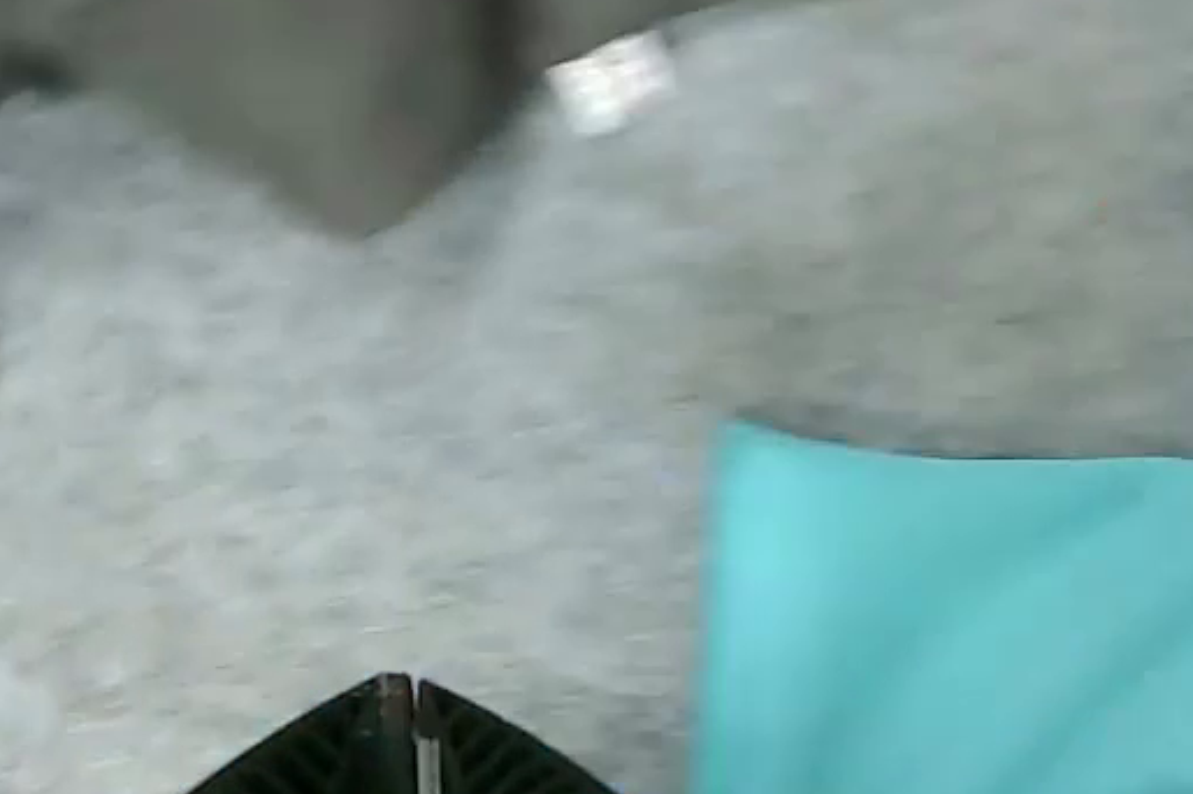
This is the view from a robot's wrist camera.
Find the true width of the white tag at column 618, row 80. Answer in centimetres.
1.3
